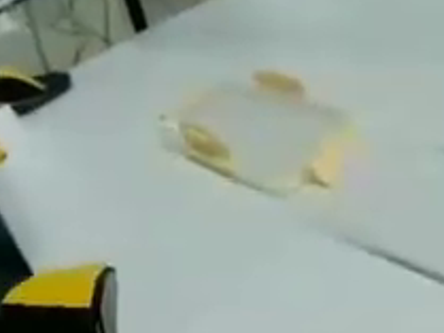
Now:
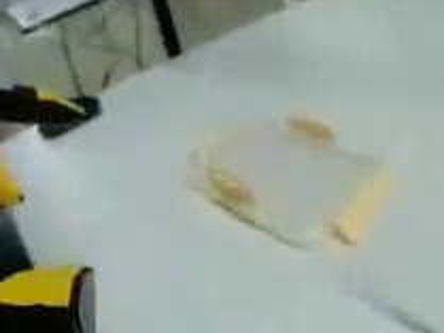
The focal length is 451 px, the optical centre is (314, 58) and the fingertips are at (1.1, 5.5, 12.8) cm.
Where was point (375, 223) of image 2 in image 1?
[349, 168]
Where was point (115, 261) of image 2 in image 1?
[94, 221]
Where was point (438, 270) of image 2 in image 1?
[414, 207]
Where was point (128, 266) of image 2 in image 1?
[107, 225]
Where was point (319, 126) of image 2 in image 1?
[289, 79]
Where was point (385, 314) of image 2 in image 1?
[364, 251]
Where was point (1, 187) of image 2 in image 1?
out of view
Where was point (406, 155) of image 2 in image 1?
[377, 107]
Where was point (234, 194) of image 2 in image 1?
[208, 148]
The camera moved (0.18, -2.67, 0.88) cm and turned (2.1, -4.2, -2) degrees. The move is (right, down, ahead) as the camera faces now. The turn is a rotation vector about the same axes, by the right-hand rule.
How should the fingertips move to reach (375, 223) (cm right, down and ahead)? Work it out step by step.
In image 1: (349, 168)
Lens distortion: too large to triangulate
Estimated depth: about 31.0 cm
Right of the camera: about 4.5 cm
Down from the camera: about 12.1 cm
From the fingertips = (right, down, depth) - fingertips = (4.5, 12.1, 31.0) - (1.1, 5.5, 12.8) = (3.4, 6.6, 18.2) cm
Between the fingers? no
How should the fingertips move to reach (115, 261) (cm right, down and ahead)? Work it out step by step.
In image 1: (94, 221)
Lens distortion: too large to triangulate
Estimated depth: about 30.3 cm
Right of the camera: about -15.6 cm
Down from the camera: about 16.0 cm
From the fingertips = (right, down, depth) - fingertips = (-15.6, 16.0, 30.3) - (1.1, 5.5, 12.8) = (-16.7, 10.5, 17.5) cm
Between the fingers? no
